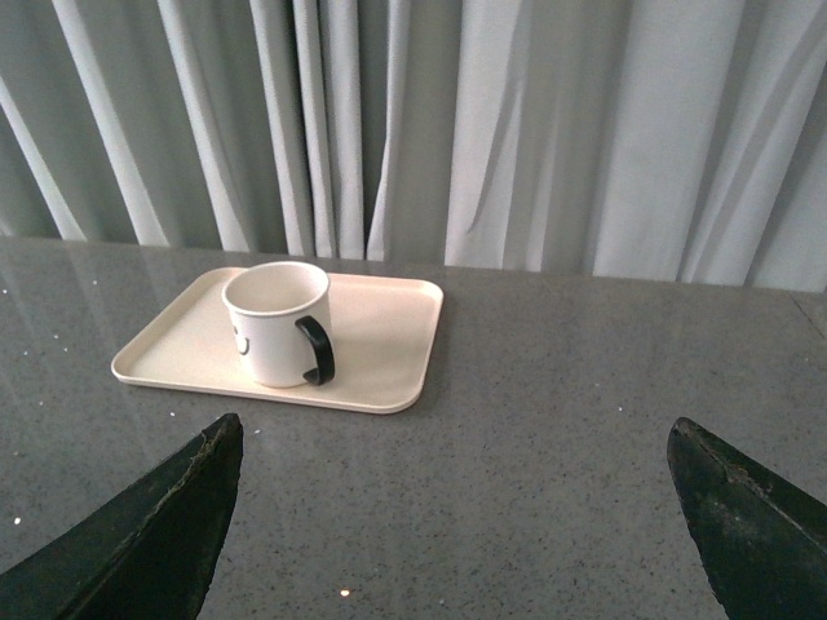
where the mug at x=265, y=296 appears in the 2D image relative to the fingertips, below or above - above
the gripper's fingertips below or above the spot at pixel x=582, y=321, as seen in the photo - below
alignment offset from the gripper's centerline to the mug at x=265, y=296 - 15.5 centimetres to the left, 16.7 centimetres down
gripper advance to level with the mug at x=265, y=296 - 37.1 centimetres
